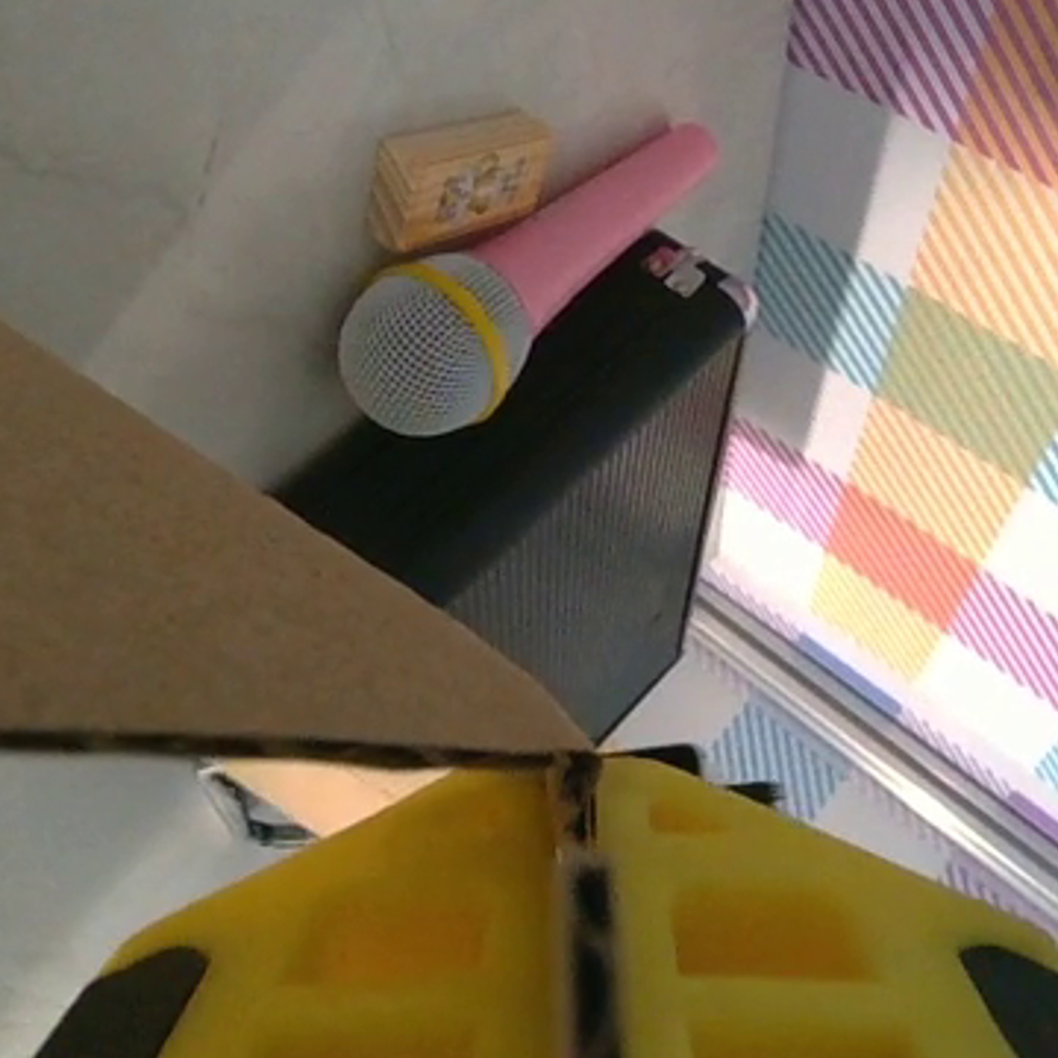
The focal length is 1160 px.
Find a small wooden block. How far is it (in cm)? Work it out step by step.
Location: (462, 177)
Edges: (448, 126), (472, 235)
Size in the image = √((472 − 448)² + (235 − 126)²) = 112 px
True size ≈ 3.4 cm
Distance from the camera = focal length × true size / size in the image = 1160 × 3.4 / 112 = 35.2 cm
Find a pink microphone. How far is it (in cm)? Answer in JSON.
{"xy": [506, 280], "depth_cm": 34.4}
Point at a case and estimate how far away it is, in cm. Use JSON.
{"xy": [559, 515], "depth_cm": 38.0}
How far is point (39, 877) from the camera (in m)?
0.38
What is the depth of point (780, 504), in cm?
74.5
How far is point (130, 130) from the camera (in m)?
0.25
